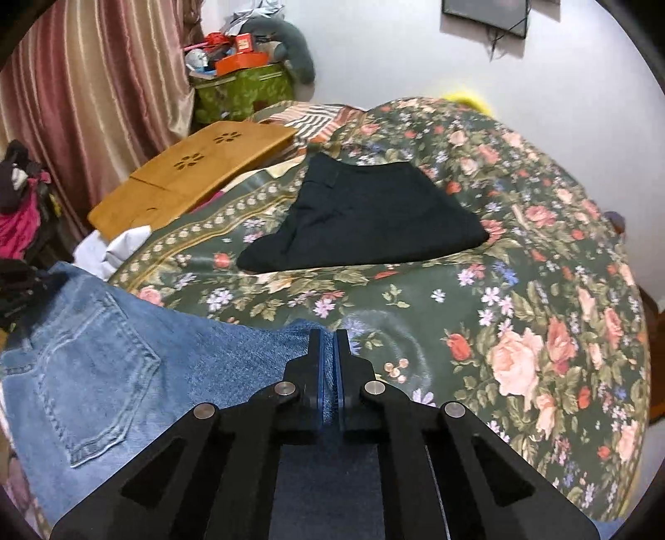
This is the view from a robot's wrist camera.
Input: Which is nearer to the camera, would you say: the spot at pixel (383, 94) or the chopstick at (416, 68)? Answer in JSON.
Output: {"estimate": null}
Input: What's the z-distance of the spot at pixel (520, 297) from the camera in cm? Answer in JSON.
Output: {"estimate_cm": 17.2}
Input: Where in the image do you see a floral bedspread, and how far from the camera (in cm)? Answer in JSON.
Output: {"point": [478, 291], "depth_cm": 17.5}
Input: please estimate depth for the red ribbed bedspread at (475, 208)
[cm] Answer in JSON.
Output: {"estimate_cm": null}
